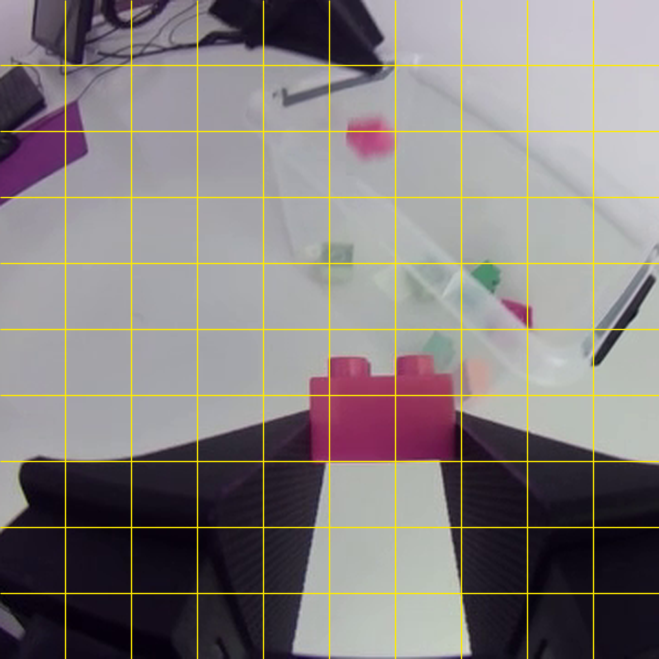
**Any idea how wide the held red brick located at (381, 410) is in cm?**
1.9 centimeters

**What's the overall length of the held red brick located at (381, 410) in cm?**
3.1 centimeters

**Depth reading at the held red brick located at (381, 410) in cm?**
8.8 centimeters

